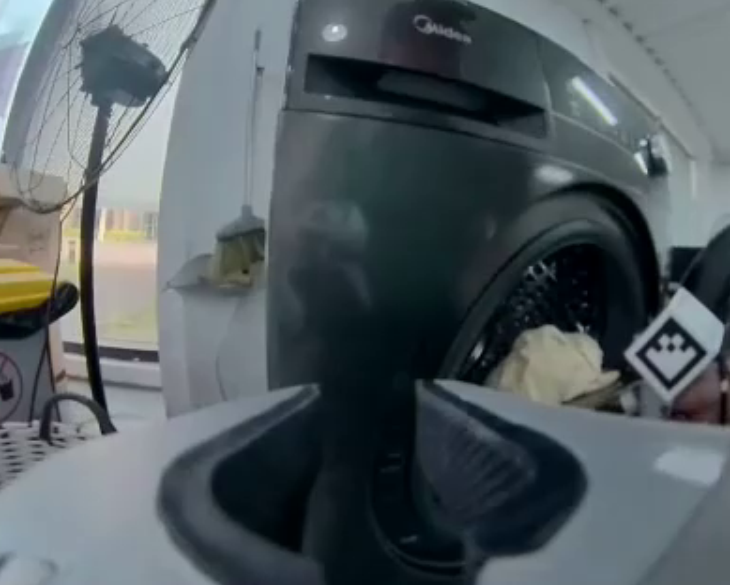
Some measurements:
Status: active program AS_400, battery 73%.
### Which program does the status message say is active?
The active program is AS_400.

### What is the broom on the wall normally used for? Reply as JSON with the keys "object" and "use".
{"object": "broom", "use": "sweeping floors"}

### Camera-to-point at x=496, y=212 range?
about 0.18 m

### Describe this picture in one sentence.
A wide-angle view from a gripper shows a dark front-loading appliance with pale cloth at its round opening, beside a wall with a hanging broom and a fan near a window.

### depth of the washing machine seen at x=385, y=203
about 0.16 m

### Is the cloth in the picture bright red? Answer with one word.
No

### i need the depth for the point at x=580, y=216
about 0.22 m

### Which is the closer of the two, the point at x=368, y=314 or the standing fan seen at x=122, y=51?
the point at x=368, y=314

